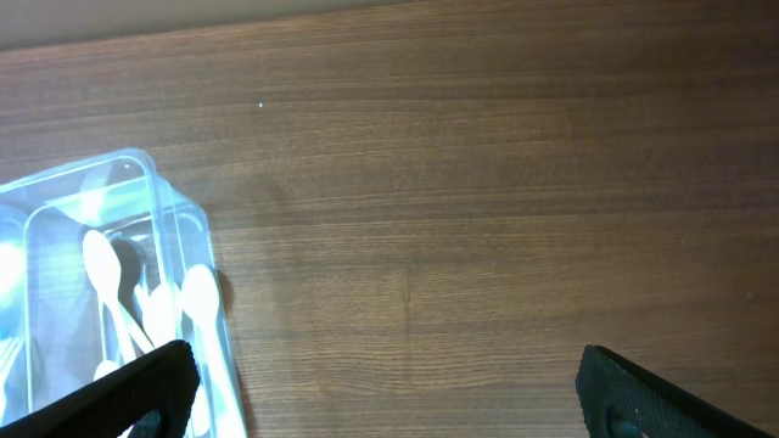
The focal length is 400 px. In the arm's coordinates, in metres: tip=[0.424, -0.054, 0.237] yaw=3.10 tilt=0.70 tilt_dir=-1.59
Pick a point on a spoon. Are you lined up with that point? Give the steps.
Spoon: at (199, 287)
Where the gripper would land if lowered straight down: (392, 338)
Error right in the image ≈ -0.169 m
Error up in the image ≈ 0.040 m
Image right, in the arm's axes = (cos(yaw), sin(yaw)) = (cos(3.10), sin(3.10)) = (-0.999, 0.042)
Image up, in the arm's axes = (-sin(yaw), cos(yaw)) = (-0.042, -0.999)
Move = error right · image right + error up · image up = -0.169 · (-0.999, 0.042) + 0.040 · (-0.042, -0.999) = (0.167, -0.047) m
Goal = tip + move = (0.424, -0.054) + (0.167, -0.047) = (0.591, -0.101) m
Length of the move = √(0.167² + (-0.047)²) = 0.173 m
Lined up (within 0.02 m)? 0.173 ≥ 0.02, so no
